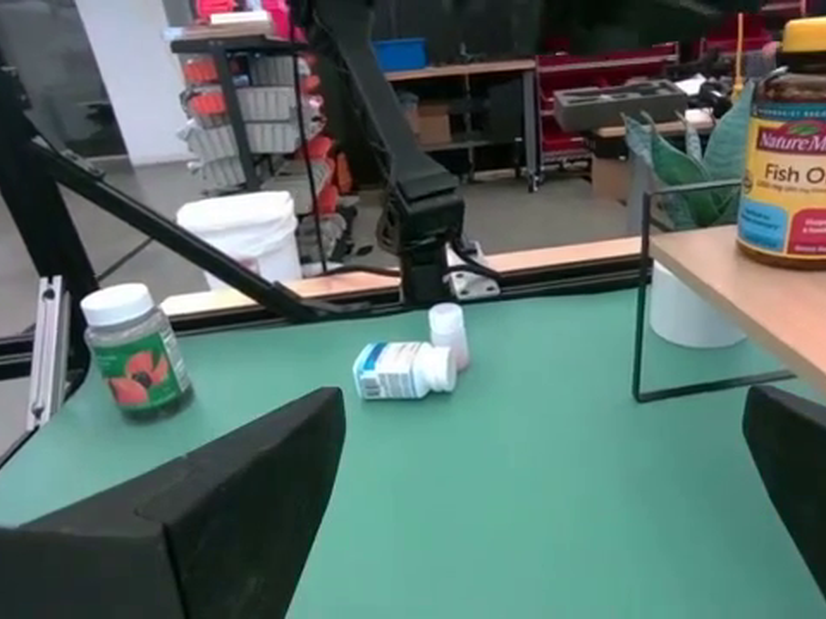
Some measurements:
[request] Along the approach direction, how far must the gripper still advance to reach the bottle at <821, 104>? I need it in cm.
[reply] About 21.0 centimeters
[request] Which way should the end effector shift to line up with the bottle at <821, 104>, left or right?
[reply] Right
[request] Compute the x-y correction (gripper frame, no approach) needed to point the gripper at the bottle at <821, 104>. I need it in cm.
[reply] 16.1 centimeters to the right, 5.6 centimeters up
